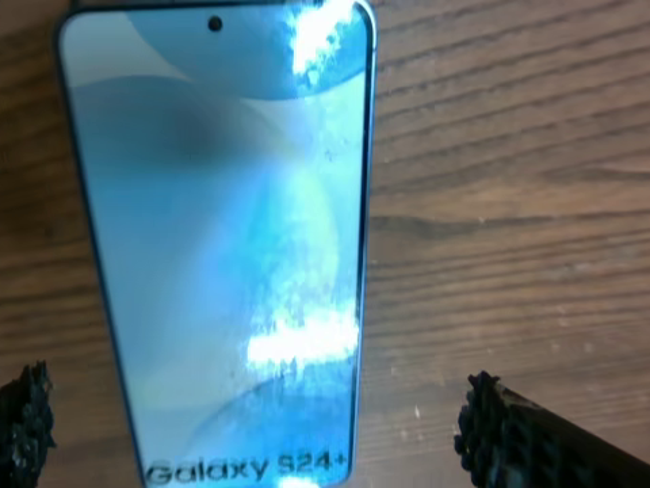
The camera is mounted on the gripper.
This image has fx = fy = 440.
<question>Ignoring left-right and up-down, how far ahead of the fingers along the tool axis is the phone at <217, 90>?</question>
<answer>About 38 mm</answer>
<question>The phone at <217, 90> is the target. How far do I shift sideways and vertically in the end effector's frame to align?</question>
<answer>Left: 10 mm; up: 59 mm</answer>
